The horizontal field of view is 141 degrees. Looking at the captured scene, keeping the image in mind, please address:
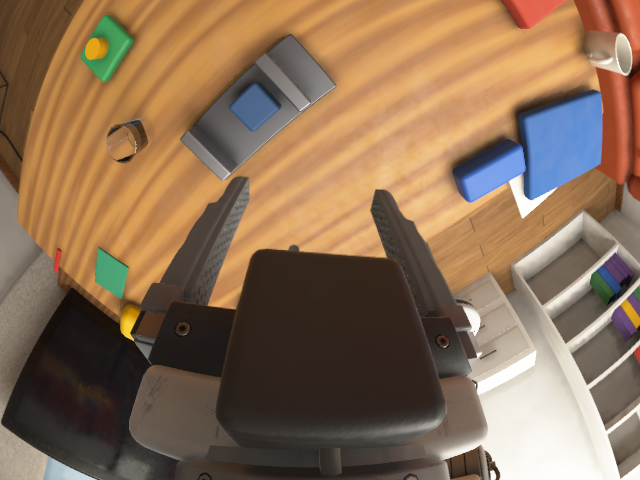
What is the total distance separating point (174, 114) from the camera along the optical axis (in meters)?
0.329

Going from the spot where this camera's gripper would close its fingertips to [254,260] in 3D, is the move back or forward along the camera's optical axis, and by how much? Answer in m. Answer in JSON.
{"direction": "back", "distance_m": 0.118}

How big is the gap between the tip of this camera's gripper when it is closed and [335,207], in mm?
276

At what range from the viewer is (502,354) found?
121.6cm

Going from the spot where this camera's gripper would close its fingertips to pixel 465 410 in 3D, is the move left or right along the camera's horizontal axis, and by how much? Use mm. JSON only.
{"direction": "right", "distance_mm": 39}

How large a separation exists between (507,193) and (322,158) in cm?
144.6

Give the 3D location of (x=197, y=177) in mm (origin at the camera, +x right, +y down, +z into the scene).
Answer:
(-207, -105, 396)

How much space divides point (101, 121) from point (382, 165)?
1.662ft

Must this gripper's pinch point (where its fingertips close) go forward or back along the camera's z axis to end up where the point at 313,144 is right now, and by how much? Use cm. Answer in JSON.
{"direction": "forward", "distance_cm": 20.8}

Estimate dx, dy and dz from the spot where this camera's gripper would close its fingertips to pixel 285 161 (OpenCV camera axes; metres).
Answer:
(-0.048, -0.092, 0.223)

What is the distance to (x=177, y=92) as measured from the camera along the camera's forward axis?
309 millimetres

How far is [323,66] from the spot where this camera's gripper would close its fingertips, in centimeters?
25.2

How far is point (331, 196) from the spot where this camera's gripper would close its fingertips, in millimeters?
266

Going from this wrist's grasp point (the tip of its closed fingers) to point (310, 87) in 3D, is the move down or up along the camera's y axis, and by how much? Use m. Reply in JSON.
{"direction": "up", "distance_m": 0.175}

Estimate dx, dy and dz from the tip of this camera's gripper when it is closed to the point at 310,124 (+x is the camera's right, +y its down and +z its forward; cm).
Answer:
(-0.9, -13.9, 19.0)

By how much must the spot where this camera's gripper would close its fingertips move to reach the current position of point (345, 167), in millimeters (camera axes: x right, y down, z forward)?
(46, -84, 231)

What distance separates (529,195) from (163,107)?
2.210 ft

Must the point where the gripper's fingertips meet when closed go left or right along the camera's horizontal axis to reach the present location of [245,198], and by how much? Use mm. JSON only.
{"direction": "left", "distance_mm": 40}

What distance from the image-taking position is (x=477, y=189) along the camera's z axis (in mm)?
370

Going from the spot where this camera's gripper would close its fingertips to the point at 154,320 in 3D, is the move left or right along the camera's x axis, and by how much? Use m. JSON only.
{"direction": "left", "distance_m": 0.044}
